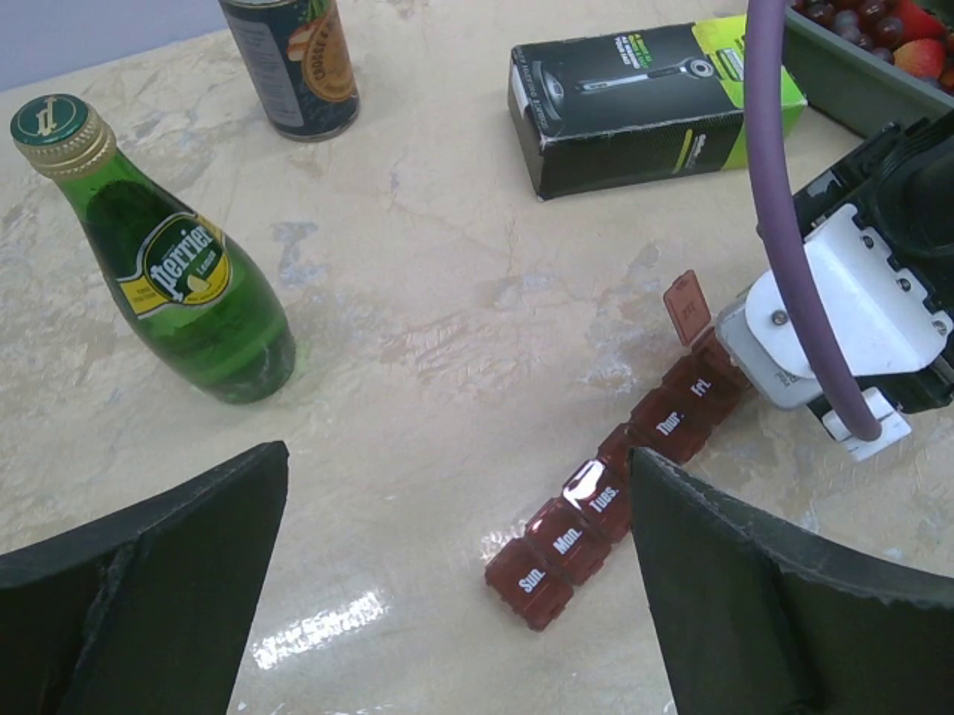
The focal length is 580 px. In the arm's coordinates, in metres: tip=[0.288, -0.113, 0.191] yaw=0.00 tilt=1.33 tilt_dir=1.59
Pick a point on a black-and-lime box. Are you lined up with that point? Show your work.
Black-and-lime box: pixel (628, 107)
Going straight down, the gripper lands at: (483, 568)
Error right in the image ≈ 0.098 m
Error up in the image ≈ 0.279 m
Image right, in the arm's axes = (cos(yaw), sin(yaw)) = (cos(0.00), sin(0.00)) = (1.000, 0.000)
Image up, in the arm's axes = (-sin(yaw), cos(yaw)) = (0.000, 1.000)
Move = error right · image right + error up · image up = 0.098 · (1.000, 0.000) + 0.279 · (0.000, 1.000) = (0.098, 0.279) m
Goal = tip + move = (0.288, -0.113) + (0.098, 0.279) = (0.386, 0.166) m
Distance to move = √(0.098² + 0.279²) = 0.296 m
Lined up (within 0.02 m)? 0.296 ≥ 0.02, so no
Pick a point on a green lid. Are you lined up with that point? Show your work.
Green lid: pixel (48, 119)
Going straight down, the gripper lands at: (483, 568)
Error right in the image ≈ -0.140 m
Error up in the image ≈ 0.116 m
Image right, in the arm's axes = (cos(yaw), sin(yaw)) = (cos(0.00), sin(0.00)) = (1.000, 0.000)
Image up, in the arm's axes = (-sin(yaw), cos(yaw)) = (0.000, 1.000)
Move = error right · image right + error up · image up = -0.140 · (1.000, 0.000) + 0.116 · (0.000, 1.000) = (-0.140, 0.116) m
Goal = tip + move = (0.288, -0.113) + (-0.140, 0.116) = (0.148, 0.003) m
Distance to move = √((-0.140)² + 0.116²) = 0.182 m
Lined up (within 0.02 m)? 0.182 ≥ 0.02, so no
